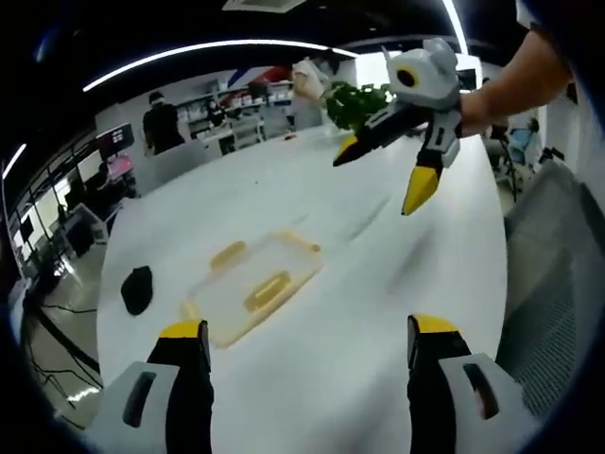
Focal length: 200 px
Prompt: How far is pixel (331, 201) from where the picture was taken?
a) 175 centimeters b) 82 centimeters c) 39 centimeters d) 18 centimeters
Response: c

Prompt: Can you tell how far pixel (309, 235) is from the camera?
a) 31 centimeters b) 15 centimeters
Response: a

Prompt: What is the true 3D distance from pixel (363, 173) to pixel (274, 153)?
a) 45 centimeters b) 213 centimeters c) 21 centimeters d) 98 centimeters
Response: a

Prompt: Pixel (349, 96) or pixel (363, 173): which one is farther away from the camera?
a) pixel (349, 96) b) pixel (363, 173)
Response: a

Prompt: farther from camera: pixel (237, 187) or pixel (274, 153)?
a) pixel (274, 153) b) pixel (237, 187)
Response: a

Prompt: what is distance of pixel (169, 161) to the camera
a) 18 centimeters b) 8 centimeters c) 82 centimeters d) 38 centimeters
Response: c

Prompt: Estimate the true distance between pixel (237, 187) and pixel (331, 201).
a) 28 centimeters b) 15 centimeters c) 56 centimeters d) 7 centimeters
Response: a

